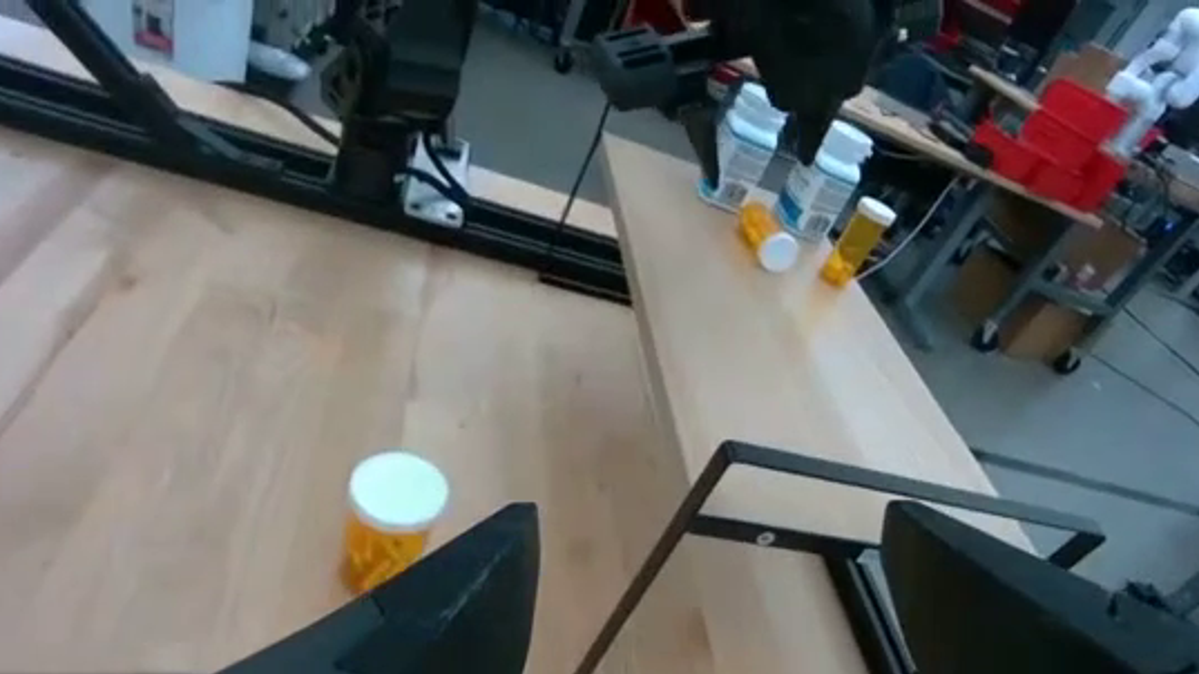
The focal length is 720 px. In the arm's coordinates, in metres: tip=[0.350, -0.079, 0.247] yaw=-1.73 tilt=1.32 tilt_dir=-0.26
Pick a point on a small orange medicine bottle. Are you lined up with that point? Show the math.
Small orange medicine bottle: pixel (396, 480)
Spot straight below the gripper: below the picture
Gap right in the picture ≈ -0.061 m
Gap up in the picture ≈ 0.177 m
Picture right, in the arm's axes = (cos(yaw), sin(yaw)) = (cos(-1.73), sin(-1.73)) = (-0.159, -0.987)
Picture up, in the arm's axes = (-sin(yaw), cos(yaw)) = (0.987, -0.159)
Move = gap right × picture right + gap up × picture up = -0.061 × (-0.159, -0.987) + 0.177 × (0.987, -0.159) = (0.184, 0.032) m
New position = tip + move = (0.350, -0.079) + (0.184, 0.032) = (0.534, -0.047) m
Length of the move = √(0.184² + 0.032²) = 0.187 m
Lined up (within 0.02 m)? 0.187 ≥ 0.02, so no
